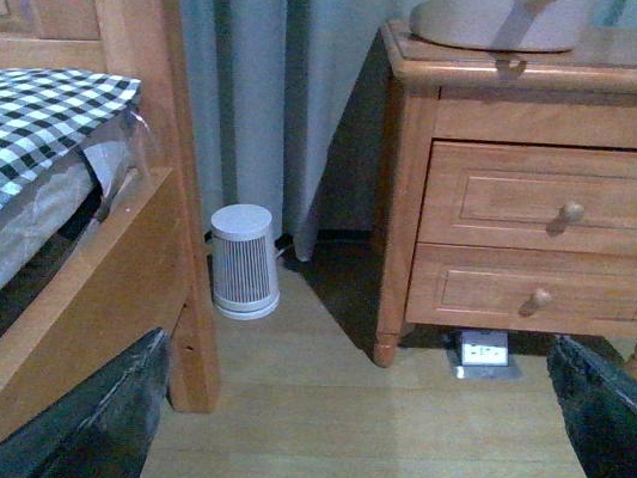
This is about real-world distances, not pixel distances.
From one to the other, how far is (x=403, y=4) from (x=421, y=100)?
1.176 feet

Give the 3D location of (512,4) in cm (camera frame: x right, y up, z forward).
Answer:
(22.3, 27.0, 55.1)

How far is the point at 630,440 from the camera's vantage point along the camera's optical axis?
0.253ft

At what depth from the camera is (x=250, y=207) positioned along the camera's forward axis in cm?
89.7

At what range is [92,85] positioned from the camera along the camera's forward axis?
1.331 feet

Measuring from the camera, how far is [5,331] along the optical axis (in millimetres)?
286

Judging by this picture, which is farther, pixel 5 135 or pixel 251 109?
pixel 251 109

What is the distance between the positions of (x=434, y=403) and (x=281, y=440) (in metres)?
0.248

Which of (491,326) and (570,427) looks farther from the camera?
(491,326)

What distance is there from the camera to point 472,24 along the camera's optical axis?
575 millimetres

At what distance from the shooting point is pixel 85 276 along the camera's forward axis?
32.9 centimetres

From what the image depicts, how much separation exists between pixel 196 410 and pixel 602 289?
620 mm

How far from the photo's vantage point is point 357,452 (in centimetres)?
67.6

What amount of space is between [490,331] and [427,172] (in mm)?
368

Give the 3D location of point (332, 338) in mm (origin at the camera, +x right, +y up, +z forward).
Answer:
(26, -184, 876)

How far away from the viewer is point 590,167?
59.3 centimetres

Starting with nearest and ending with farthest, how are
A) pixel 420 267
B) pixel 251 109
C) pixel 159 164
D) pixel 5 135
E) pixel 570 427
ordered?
pixel 570 427 → pixel 5 135 → pixel 159 164 → pixel 420 267 → pixel 251 109
